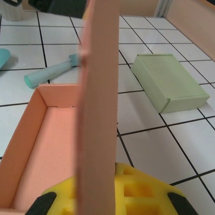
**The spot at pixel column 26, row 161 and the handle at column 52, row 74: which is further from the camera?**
It's the handle at column 52, row 74.

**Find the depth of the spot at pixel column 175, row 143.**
31.4 cm from the camera.

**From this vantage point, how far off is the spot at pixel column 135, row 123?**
33.0 cm from the camera.

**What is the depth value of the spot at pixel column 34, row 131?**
22.9 cm, roughly.

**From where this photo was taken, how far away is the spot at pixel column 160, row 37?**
60.1 cm from the camera.

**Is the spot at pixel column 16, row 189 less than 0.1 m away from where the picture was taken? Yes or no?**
no

